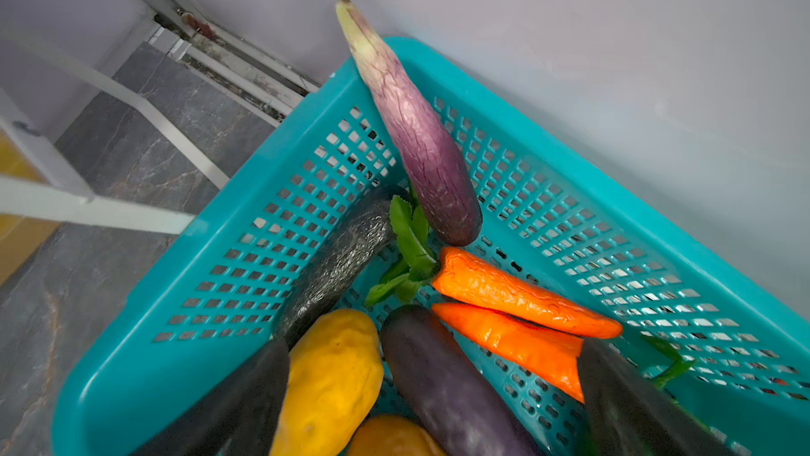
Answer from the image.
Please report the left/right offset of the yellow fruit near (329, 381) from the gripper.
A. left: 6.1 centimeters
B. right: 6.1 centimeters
A.

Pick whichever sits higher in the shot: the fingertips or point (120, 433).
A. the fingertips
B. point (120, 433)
A.

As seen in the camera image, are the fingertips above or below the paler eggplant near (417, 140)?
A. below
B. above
A.

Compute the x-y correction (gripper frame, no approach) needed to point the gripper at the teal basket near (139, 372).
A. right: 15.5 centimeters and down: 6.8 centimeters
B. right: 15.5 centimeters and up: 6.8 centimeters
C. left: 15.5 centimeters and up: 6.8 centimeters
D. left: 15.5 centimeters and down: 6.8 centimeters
D.

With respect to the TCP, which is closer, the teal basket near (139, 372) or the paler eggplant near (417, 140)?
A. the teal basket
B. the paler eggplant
B.

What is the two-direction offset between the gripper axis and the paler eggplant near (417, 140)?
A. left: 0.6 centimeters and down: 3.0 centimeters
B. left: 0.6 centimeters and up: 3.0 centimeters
B.

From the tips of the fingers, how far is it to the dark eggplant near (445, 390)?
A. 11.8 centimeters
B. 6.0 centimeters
A.

